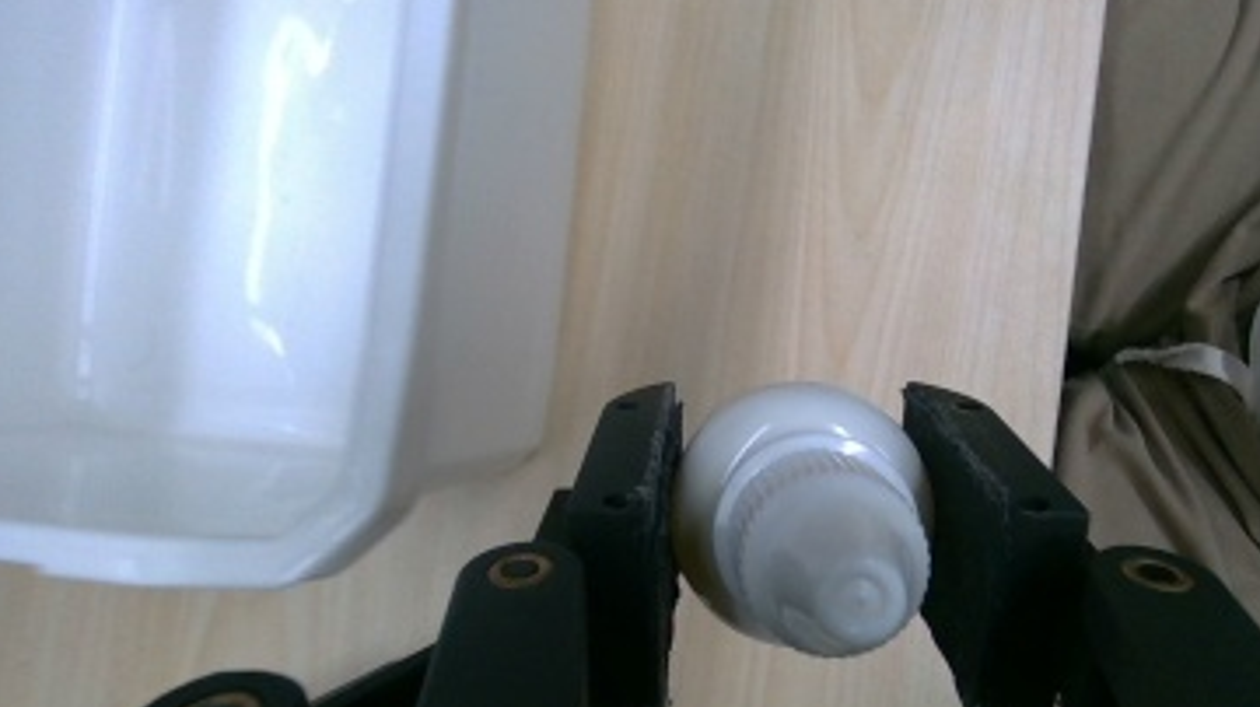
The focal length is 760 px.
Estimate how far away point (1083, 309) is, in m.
0.367
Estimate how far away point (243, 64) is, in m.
0.247
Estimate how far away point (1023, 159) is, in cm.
23.9
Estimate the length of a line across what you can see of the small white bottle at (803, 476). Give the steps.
Real size ≈ 3.2 cm
Endpoints: (803, 383), (803, 649)
Size in pixels = 649 − 383 = 266 px
